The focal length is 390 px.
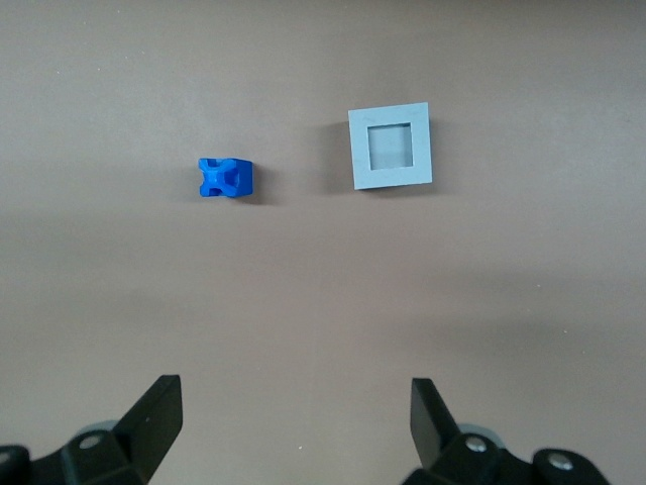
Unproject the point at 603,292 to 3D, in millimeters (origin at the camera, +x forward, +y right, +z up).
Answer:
(530, 379, -68)

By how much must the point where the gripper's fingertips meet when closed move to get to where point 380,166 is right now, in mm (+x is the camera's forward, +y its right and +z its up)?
(298, 71, 143)

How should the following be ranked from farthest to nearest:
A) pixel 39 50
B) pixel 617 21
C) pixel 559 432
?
pixel 559 432 > pixel 39 50 > pixel 617 21

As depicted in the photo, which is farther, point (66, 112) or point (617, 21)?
point (66, 112)

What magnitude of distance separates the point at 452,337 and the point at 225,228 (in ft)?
1.167

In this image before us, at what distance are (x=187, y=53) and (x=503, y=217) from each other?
0.479 meters

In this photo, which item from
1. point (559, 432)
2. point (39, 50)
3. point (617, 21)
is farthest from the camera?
point (559, 432)

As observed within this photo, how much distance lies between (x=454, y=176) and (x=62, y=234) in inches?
22.15

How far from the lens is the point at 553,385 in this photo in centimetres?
55.0

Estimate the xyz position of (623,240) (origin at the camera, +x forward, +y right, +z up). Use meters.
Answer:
(0.519, 0.399, 0.003)

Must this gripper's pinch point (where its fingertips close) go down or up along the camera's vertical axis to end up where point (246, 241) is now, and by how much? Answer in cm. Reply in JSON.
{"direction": "up", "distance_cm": 5.5}

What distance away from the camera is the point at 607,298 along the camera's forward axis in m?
0.530

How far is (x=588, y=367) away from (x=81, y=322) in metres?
0.740

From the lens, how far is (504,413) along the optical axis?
55.9 cm

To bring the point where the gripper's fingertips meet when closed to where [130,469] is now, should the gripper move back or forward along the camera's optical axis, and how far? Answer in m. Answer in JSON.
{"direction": "back", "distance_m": 0.048}

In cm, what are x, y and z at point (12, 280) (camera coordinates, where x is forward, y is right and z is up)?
(57.3, -46.9, -5.5)

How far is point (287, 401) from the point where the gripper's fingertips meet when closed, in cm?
46.1

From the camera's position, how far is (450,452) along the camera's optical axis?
9.4cm

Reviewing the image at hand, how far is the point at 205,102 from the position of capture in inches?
20.59

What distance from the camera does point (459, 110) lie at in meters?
0.510

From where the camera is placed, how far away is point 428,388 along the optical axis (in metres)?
0.126

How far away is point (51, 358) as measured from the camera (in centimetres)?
58.7

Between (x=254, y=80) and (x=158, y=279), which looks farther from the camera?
(x=158, y=279)

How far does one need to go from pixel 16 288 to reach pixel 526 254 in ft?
2.426

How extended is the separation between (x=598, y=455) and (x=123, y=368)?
0.710 m

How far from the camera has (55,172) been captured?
0.547 metres
